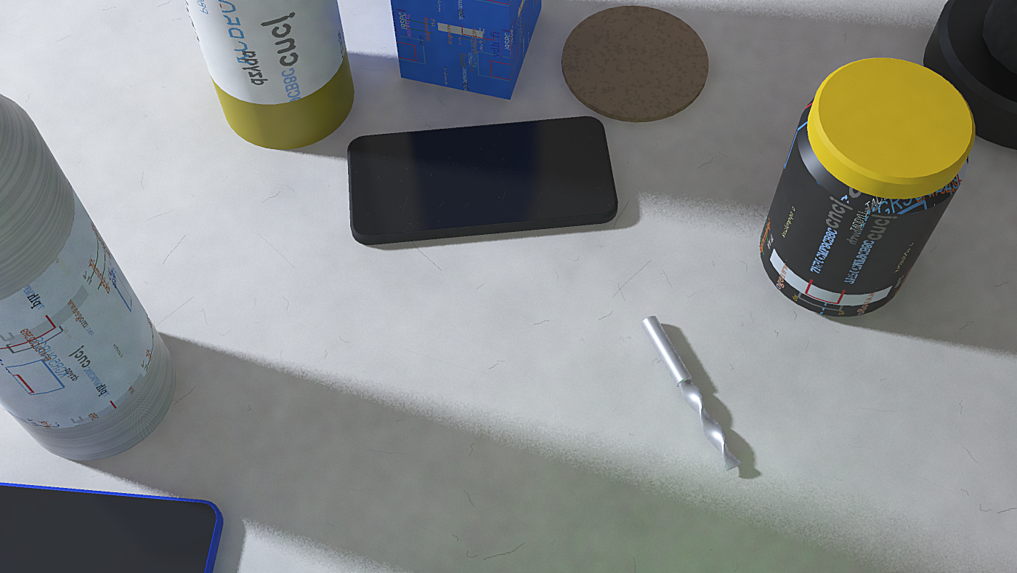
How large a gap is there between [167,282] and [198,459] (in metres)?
0.10

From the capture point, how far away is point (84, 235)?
0.45 meters

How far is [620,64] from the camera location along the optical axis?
66.5cm

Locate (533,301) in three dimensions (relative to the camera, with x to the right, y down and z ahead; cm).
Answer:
(1.3, 0.8, 59.1)

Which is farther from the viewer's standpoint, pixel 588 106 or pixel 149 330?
pixel 588 106

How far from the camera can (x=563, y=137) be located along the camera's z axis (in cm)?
63.4

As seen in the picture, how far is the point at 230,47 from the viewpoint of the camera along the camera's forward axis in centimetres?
57.1

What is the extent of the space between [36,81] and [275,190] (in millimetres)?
168

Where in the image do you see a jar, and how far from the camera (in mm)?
(865,185), 489 mm

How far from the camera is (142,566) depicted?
1.688 feet

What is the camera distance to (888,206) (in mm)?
496

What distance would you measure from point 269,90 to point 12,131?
0.21 metres

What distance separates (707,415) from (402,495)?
0.496ft

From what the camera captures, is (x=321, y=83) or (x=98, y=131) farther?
(x=98, y=131)

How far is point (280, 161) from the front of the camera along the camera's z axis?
637 mm

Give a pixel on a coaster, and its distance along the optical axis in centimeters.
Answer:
(635, 63), 66.5 centimeters

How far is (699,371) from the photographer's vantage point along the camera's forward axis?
0.57 meters

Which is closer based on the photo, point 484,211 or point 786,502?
point 786,502

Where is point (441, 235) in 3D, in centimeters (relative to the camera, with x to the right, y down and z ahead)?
(-3.6, -2.7, 60.6)
